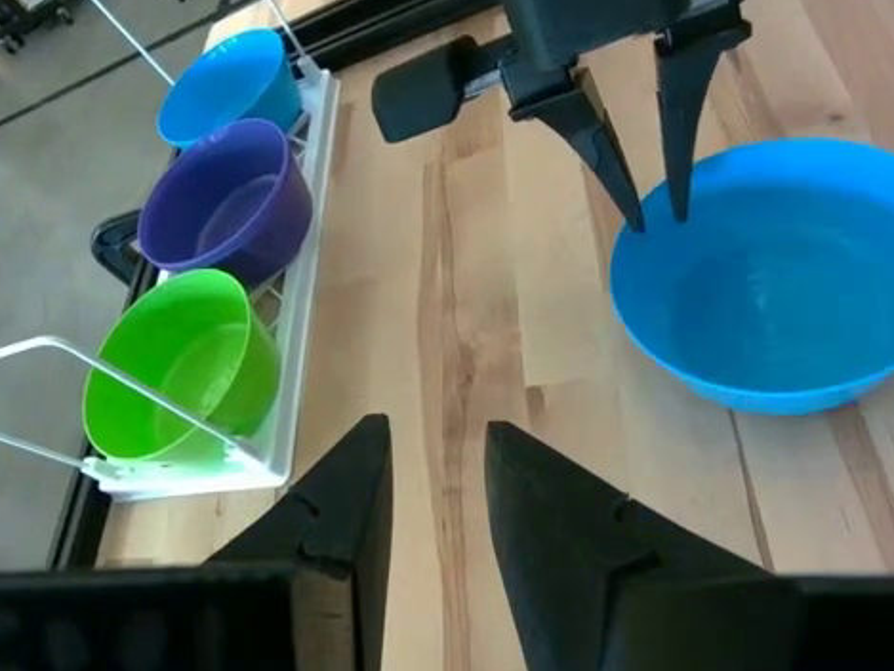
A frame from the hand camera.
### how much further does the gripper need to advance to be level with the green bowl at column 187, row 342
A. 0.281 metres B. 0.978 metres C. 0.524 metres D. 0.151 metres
A

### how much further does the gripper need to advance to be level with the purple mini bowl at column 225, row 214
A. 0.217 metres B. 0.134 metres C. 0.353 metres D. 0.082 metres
C

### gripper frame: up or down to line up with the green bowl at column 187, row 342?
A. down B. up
A

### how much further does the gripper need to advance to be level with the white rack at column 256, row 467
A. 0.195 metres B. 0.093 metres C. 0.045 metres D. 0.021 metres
A

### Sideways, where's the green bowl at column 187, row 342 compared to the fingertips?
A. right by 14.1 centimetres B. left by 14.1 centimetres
B

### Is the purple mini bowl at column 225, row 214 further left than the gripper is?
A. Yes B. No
A

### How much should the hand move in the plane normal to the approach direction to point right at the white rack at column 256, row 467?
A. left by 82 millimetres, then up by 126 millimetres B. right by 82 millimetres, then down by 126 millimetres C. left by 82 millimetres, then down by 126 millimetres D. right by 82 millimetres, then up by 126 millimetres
C

